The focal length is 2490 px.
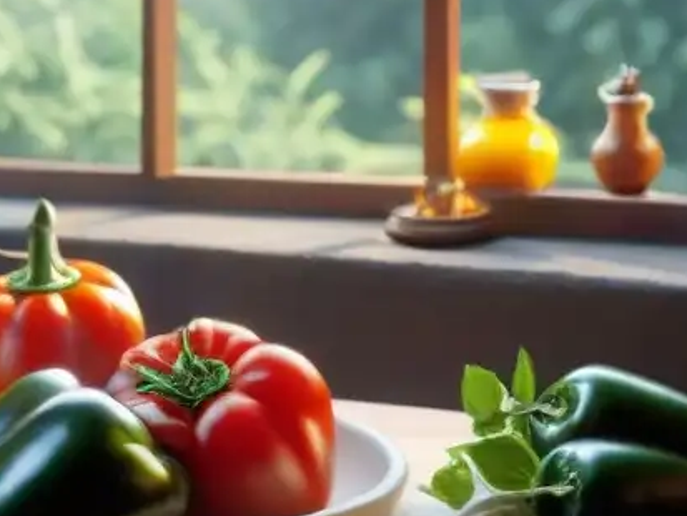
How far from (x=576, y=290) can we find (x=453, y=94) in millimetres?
389

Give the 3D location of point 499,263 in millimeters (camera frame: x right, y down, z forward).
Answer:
(167, 6, 2689)

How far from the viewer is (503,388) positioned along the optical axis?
1.76 metres

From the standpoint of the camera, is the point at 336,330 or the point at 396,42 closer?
the point at 336,330

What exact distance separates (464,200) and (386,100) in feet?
13.3

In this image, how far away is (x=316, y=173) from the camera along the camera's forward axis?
9.79 feet

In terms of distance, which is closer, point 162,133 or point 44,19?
point 162,133

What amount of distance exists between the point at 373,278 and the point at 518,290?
6.5 inches

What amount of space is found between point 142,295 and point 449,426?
2.57 feet

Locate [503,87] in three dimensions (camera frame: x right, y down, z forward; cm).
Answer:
(18, -20, 290)

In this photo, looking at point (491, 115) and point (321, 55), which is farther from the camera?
point (321, 55)

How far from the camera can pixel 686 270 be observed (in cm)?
265

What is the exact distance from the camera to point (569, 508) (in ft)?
5.41

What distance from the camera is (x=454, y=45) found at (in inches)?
114

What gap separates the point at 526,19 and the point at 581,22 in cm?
21

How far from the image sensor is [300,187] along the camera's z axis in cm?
301

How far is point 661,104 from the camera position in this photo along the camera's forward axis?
663 centimetres

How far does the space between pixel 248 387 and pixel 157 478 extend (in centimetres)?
11

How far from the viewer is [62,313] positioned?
183 cm

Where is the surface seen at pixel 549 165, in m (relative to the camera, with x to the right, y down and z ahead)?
(0.24, -0.11, 2.92)

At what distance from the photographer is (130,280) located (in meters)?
2.82
